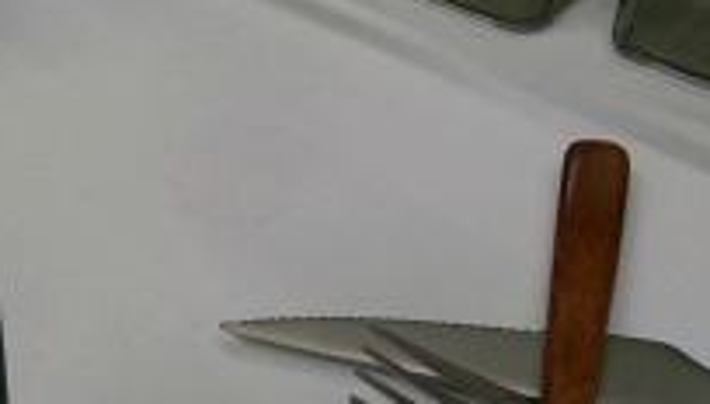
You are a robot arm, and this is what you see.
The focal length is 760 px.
### Estimate the real-world distance between the spot at pixel (569, 33) and the spot at pixel (280, 85). In mm, please. Just the number.
90

### Report the depth value at the spoon located at (576, 325). In mm, please. Just the number.
160

### Checking: how far is the spot at pixel (301, 210) from my camera right now, in mm? Just the number.
199

### Please tell me the depth of the spot at pixel (617, 165) as seen from the camera. In mm, please. Just the number.
186

### Which is at a greater distance from the camera, the spot at pixel (280, 85) or the spot at pixel (499, 203)?
spot at pixel (280, 85)

